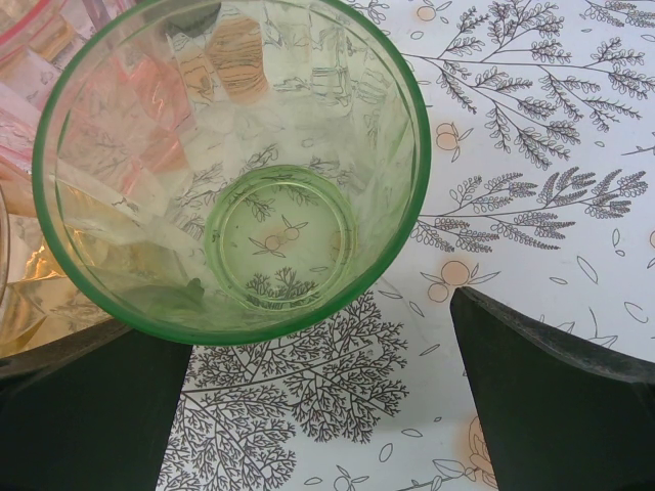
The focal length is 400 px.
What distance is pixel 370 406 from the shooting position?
156mm

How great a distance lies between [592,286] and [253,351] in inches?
5.60

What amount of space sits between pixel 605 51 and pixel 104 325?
240 millimetres

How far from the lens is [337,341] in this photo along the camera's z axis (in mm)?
162

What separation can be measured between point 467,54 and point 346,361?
154 millimetres

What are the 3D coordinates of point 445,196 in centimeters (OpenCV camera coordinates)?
(5.1, -2.1, 17.6)

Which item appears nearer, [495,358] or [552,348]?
[552,348]

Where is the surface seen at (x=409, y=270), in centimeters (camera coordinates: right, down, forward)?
(3.4, 1.1, 16.8)

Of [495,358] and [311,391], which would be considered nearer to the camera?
[495,358]

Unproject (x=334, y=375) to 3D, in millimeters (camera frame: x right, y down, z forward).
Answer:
(2, 52, 159)

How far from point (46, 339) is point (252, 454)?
9.6 centimetres

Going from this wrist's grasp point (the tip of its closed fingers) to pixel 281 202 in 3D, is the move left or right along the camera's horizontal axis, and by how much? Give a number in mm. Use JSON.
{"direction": "left", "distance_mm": 19}

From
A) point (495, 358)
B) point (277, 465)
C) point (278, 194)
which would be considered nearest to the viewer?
point (495, 358)

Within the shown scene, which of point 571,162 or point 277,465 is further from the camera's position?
point 571,162

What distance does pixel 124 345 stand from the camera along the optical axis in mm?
96

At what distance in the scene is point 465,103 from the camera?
0.611ft

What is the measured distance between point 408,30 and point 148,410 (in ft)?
0.640

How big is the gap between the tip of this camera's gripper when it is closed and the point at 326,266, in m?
0.022

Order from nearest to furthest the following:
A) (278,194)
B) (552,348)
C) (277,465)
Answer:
(552,348) → (277,465) → (278,194)

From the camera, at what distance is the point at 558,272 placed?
0.550 feet

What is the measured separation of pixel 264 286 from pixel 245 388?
41mm

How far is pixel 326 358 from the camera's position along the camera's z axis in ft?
0.527

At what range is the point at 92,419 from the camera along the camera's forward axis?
84 mm

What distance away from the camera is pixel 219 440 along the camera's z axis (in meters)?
0.154

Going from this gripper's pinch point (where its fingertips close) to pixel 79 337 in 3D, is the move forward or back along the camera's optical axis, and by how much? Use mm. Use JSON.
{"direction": "back", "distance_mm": 55}

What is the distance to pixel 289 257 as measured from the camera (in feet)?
0.558

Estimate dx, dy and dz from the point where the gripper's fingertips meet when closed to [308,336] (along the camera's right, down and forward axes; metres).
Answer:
(-0.007, 0.018, 0.013)
